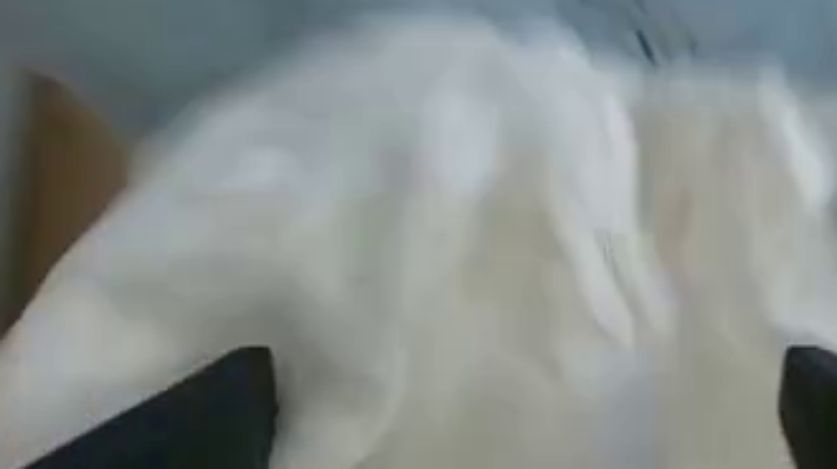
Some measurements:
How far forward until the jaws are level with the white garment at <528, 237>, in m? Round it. 0.04 m or so.
